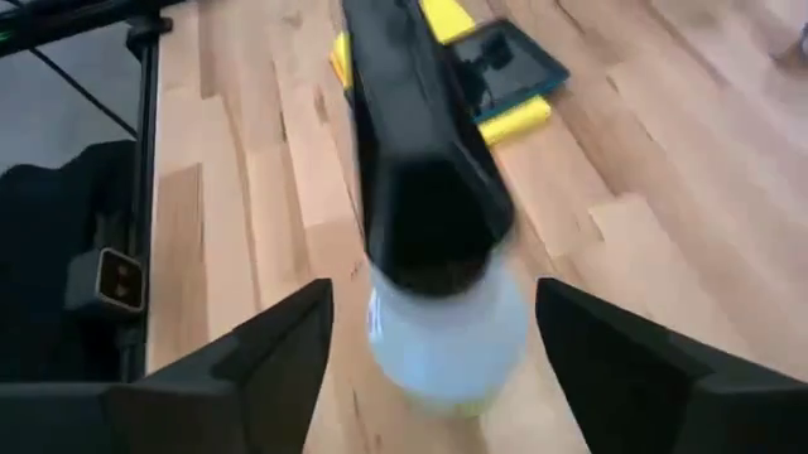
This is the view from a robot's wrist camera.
> I want to touch the bright yellow microfiber cloth seen at (450, 19). How should I move, in my own frame, in cm?
3.9 cm right, 11.2 cm up and 38.8 cm forward
